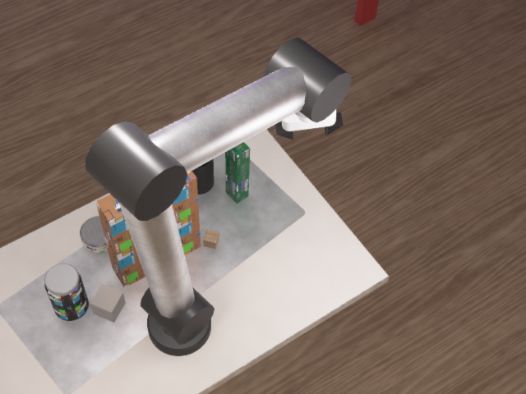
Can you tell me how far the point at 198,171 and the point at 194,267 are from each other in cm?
22.3

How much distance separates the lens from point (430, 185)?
309.4 centimetres

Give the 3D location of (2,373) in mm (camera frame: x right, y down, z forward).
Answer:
(-554, 377, 1801)

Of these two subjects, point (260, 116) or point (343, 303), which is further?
point (343, 303)

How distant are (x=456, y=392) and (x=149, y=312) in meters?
1.29

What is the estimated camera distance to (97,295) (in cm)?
185.0

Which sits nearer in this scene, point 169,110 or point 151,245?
point 151,245

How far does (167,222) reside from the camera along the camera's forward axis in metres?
1.40

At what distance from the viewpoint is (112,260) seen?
1.89 meters

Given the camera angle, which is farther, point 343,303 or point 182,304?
point 343,303

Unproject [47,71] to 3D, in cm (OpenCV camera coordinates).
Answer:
(-84.9, -49.7, 333.0)

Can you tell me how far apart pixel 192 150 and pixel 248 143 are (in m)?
0.84

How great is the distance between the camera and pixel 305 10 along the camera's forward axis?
11.669 ft

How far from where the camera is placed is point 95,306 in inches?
72.38

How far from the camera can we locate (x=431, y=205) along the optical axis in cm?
304.6

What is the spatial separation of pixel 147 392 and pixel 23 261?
0.44 meters

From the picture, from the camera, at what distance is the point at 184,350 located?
5.939 ft

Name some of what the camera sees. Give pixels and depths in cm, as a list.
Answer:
- box (237, 171): 193.8 cm
- jar (66, 291): 176.0 cm
